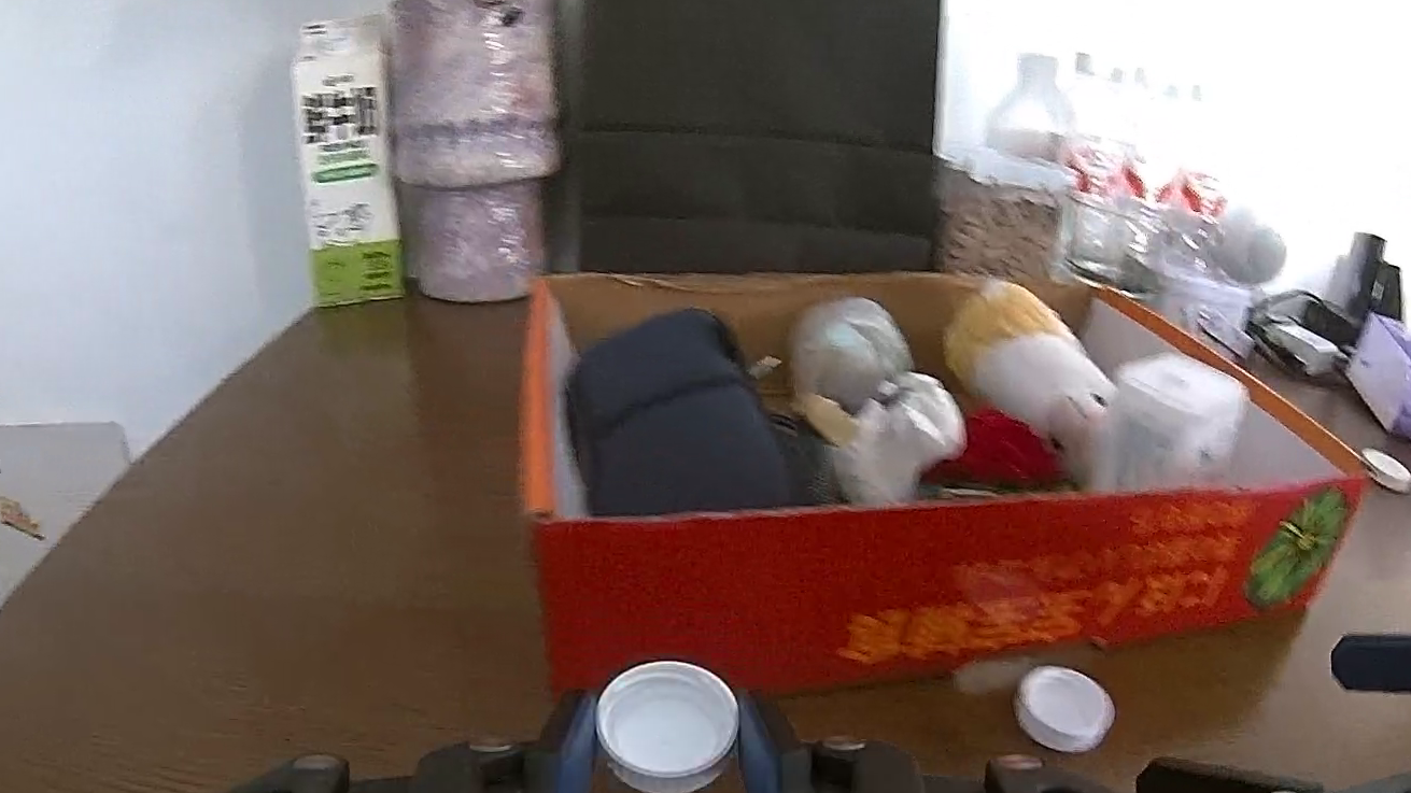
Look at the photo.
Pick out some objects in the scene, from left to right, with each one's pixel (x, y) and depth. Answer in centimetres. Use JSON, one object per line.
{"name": "white green carton", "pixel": [339, 68], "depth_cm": 50.1}
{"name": "dark blue pouch", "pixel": [666, 415], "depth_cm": 28.5}
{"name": "red cardboard box", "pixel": [799, 598], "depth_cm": 21.9}
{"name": "crumpled plastic bag", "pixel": [912, 423], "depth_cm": 30.0}
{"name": "white plush toy", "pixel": [1010, 352], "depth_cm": 34.4}
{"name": "clear plastic bottle", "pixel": [1033, 122], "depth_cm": 57.6}
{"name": "clear plastic bottle", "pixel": [1094, 153], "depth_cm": 54.5}
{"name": "clear plastic bottle", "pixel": [1136, 109], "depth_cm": 54.2}
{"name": "clear plastic bottle", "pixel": [1165, 141], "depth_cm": 55.0}
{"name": "white plastic container", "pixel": [1175, 420], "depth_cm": 24.8}
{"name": "clear plastic bottle", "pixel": [1193, 184], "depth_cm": 55.0}
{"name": "white plastic container", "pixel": [1199, 301], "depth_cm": 52.3}

